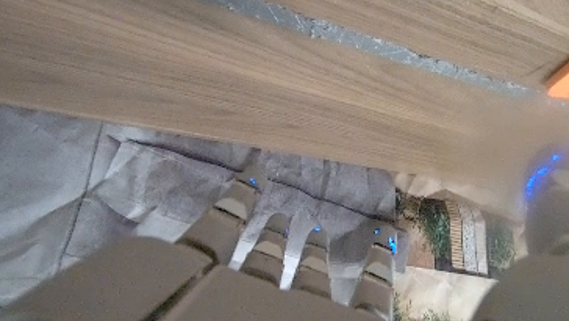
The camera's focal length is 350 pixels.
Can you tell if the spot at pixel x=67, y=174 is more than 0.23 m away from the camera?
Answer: Yes.
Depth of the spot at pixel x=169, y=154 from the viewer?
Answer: 49.3 cm.
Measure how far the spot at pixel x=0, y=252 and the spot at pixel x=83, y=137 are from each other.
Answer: 14.0 cm.
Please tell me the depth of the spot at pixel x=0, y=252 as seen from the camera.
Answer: 41.2 cm.
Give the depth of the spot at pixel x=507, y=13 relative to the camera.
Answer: 24.9 cm.
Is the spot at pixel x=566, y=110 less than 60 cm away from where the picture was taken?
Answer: Yes.
